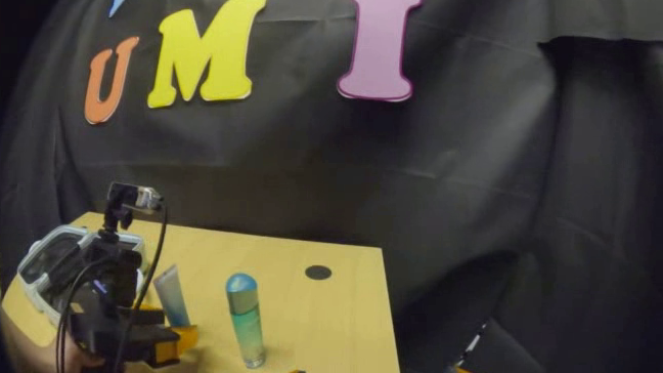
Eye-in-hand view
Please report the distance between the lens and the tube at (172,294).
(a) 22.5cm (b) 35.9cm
b
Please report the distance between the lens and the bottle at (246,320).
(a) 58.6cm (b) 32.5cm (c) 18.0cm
b
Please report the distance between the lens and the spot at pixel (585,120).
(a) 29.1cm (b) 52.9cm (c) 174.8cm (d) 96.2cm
b
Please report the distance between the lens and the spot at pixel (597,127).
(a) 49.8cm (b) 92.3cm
a
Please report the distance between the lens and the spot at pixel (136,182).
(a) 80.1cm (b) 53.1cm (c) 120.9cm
a
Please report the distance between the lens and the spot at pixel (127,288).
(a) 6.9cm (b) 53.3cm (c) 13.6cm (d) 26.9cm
d
